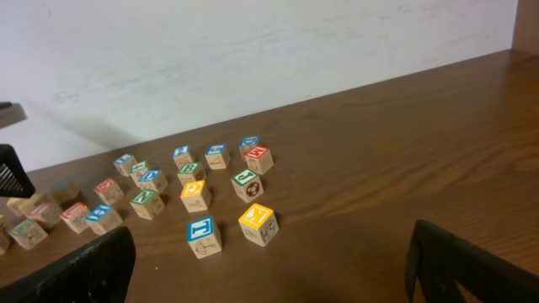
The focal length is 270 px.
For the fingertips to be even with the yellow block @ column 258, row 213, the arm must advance 17.5 cm.
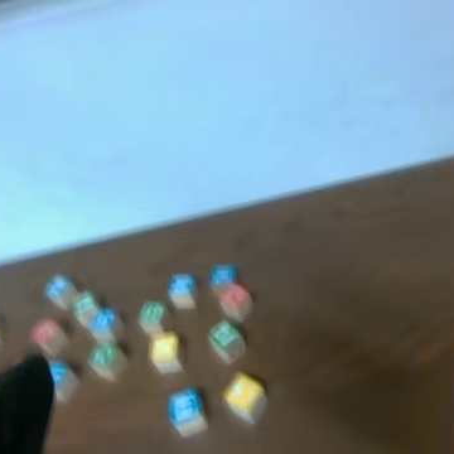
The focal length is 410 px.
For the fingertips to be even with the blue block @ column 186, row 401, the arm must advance 24.5 cm.
